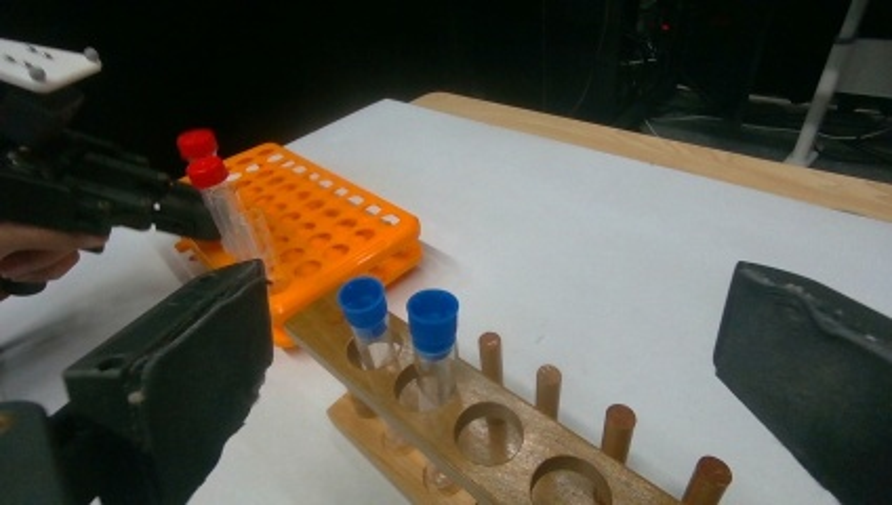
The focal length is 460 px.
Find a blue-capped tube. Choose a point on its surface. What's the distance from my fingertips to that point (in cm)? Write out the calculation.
Where the fingertips would meet: at (481, 278), depth ≈ 11.2 cm
Blue-capped tube: at (432, 306), depth ≈ 14.7 cm
Forward = object depth - fingertip depth = 14.7 - 11.2 = 3.5 cm
Right of the fingertips ≈ -1.3 cm
Down from the fingertips ≈ 1.1 cm
Total distance = √(forward² + right² + down²) = √(3.5² + (-1.3)² + 1.1²) = 3.9 cm
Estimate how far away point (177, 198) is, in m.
0.298
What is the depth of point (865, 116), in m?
1.643
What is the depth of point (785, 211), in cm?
35.4
